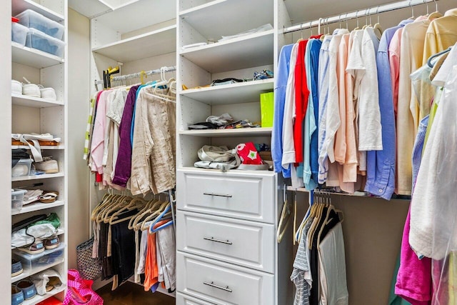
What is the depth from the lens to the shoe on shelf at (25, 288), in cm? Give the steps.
Opposite edges: (21, 280), (31, 298)
Actual size parallel to the image plane: about 13.0 cm
Apparent size = sqrt((31 - 21)^2 + (298 - 280)^2) = 21 px
Focal length: about 240 px
Depth = focal length * actual size / apparent size = 240 * 13.0 / 21 = 148.6 cm
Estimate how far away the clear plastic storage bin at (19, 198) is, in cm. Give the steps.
Opposite edges: (18, 189), (18, 210)
Actual size parallel to the image plane: about 12.4 cm
Apparent size = 210 - 189 = 21 px
Depth = focal length * actual size / apparent size = 240 * 12.4 / 21 = 141.7 cm
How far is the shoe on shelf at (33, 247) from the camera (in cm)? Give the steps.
Opposite edges: (20, 250), (42, 241)
Actual size parallel to the image plane: about 15.3 cm
Apparent size = sqrt((42 - 20)^2 + (250 - 241)^2) = 24 px
Depth = focal length * actual size / apparent size = 240 * 15.3 / 24 = 153.0 cm
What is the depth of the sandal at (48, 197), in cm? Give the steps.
Opposite edges: (39, 197), (58, 197)
Actual size parallel to the image plane: about 12.3 cm
Apparent size = 58 - 39 = 19 px
Depth = focal length * actual size / apparent size = 240 * 12.3 / 19 = 155.4 cm
